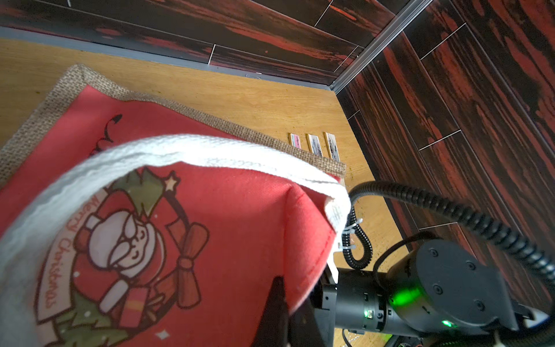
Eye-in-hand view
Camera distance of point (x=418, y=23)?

55.9 cm

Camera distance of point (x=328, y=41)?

54.6 cm

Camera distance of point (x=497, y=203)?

50.1 cm

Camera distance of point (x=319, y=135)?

60.3 cm

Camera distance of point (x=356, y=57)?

66.4 cm

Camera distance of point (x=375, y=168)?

72.1 cm

